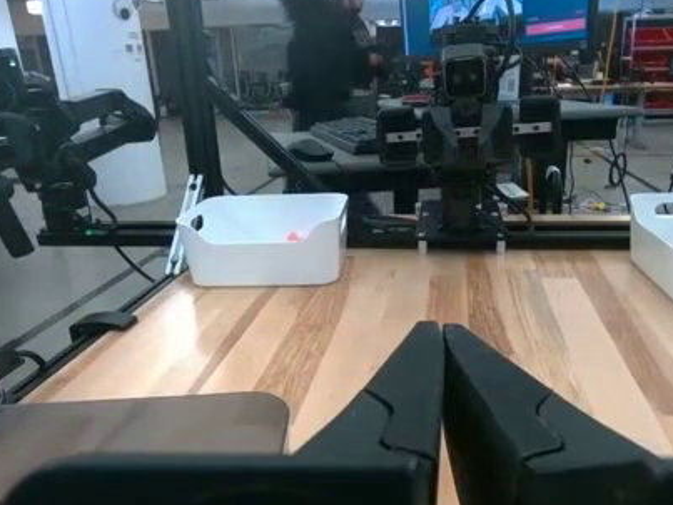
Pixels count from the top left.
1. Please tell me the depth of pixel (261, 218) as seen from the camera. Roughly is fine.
The depth is 744 mm.
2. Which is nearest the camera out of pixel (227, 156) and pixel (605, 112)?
Pixel (227, 156), it seems.
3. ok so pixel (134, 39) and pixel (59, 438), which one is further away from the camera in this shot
Pixel (134, 39) is more distant.
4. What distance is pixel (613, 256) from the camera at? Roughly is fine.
It's roughly 682 mm from the lens.
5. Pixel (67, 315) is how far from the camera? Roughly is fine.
The camera is 2680 mm from pixel (67, 315).
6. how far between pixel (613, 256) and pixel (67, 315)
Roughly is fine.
Around 2583 mm.
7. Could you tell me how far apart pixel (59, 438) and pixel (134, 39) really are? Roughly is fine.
Approximately 3865 mm.
